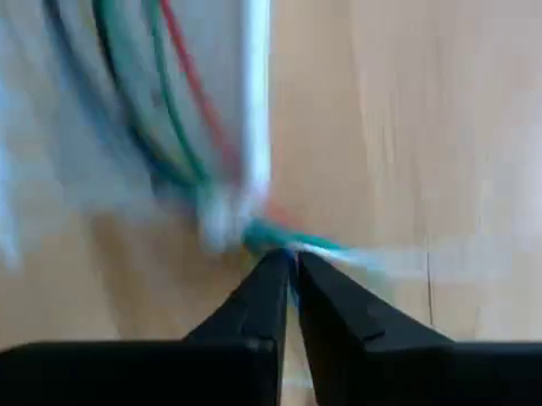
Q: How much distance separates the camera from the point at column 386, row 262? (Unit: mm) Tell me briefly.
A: Around 122 mm.
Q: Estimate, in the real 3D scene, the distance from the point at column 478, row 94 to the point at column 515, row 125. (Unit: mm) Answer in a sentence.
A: I get 17 mm.
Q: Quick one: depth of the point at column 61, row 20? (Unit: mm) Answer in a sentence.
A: The point at column 61, row 20 sits about 98 mm away.
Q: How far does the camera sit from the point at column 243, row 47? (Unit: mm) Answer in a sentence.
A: Its depth is about 107 mm.
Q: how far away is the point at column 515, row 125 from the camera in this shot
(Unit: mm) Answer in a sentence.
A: The point at column 515, row 125 sits about 124 mm away.
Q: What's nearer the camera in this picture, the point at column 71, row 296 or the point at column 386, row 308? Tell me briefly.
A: The point at column 386, row 308.
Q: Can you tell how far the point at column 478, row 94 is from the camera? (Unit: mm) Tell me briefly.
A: 120 mm.
